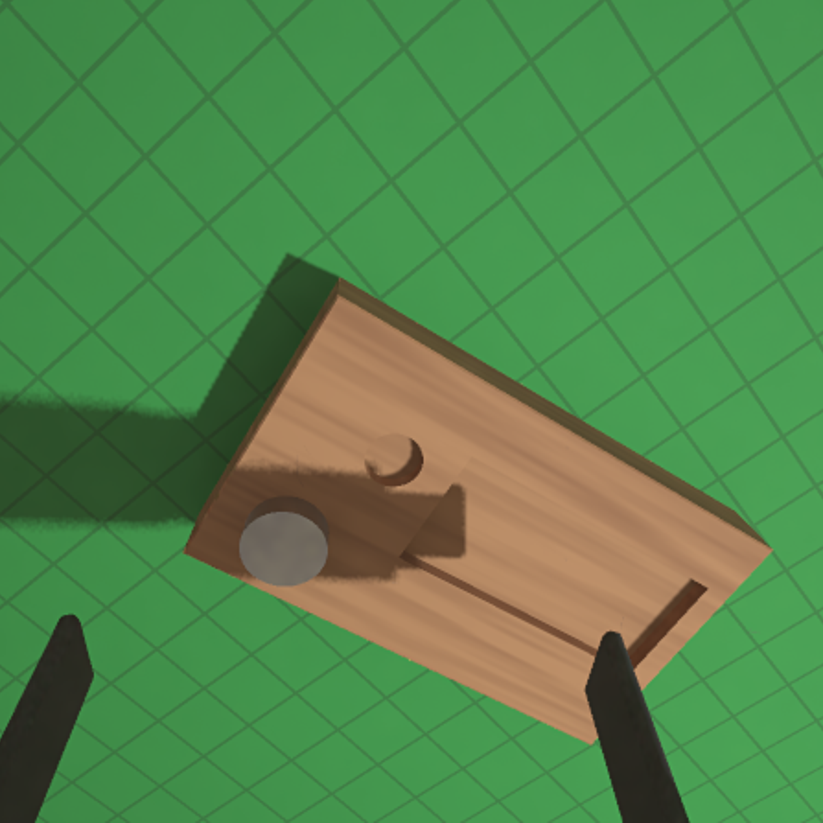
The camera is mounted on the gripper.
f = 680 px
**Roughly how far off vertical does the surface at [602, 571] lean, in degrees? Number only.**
90

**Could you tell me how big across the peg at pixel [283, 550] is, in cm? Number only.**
2

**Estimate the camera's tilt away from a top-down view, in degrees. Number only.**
23

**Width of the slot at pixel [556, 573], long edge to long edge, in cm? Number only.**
3

